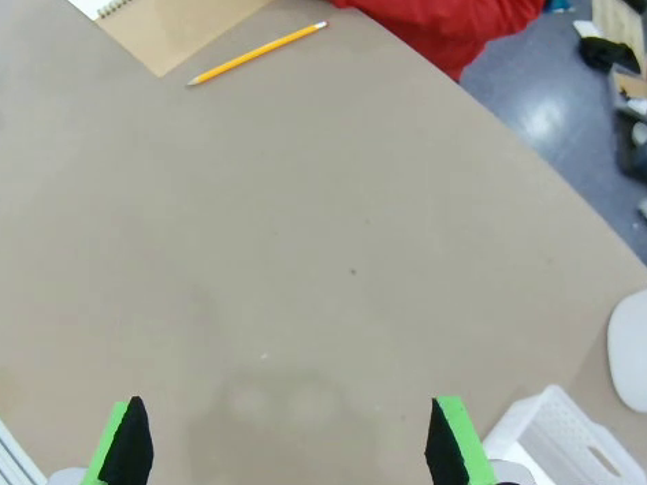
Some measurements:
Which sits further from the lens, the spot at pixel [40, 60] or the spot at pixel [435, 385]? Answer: the spot at pixel [40, 60]
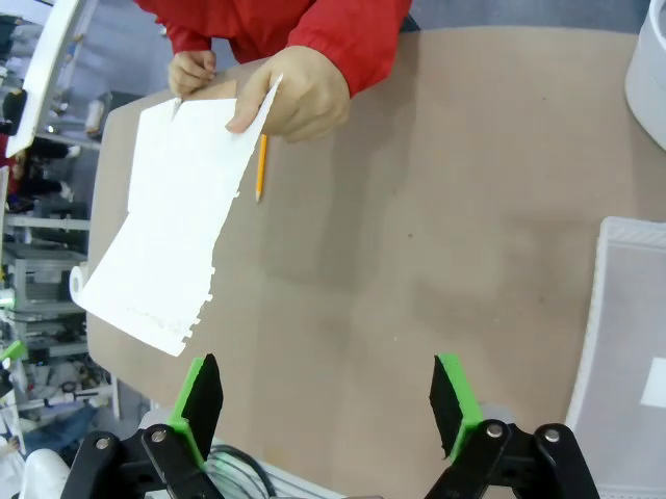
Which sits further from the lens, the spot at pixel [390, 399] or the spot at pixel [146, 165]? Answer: the spot at pixel [146, 165]
